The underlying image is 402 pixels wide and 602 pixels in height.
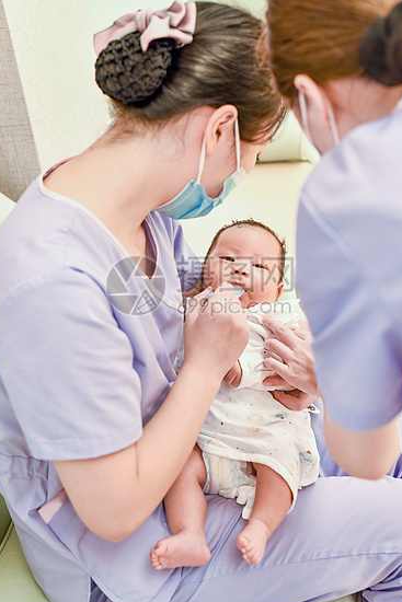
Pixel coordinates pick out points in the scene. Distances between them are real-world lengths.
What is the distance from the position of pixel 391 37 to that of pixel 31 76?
1.10 meters

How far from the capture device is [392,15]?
0.67 meters

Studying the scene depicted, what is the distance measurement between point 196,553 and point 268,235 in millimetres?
759

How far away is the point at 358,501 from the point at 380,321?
1.78 ft

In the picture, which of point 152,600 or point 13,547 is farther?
point 13,547

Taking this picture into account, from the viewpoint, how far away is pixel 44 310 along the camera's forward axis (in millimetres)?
834

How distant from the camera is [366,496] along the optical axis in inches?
43.1

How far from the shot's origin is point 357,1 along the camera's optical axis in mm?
692

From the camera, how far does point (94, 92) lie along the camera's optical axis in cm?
198

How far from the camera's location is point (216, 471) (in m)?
1.16

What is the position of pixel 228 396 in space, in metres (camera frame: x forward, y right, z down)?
(1.28, 0.05, 0.18)

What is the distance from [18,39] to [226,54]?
0.74m

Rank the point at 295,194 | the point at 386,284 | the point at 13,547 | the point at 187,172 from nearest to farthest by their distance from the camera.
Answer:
the point at 386,284, the point at 187,172, the point at 13,547, the point at 295,194

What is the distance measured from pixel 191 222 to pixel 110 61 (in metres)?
1.31

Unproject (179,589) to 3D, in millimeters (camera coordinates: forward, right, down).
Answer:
(1033, -33, 429)

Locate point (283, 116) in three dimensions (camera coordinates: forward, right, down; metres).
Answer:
(1.08, 0.13, -0.29)

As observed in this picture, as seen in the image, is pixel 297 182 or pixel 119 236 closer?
pixel 119 236

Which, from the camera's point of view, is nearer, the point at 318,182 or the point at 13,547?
the point at 318,182

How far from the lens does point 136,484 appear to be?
89 cm

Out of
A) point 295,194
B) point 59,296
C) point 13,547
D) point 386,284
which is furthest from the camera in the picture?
point 295,194

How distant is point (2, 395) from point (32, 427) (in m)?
0.12

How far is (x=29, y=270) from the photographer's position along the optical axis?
33.2 inches

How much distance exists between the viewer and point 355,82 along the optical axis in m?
0.73
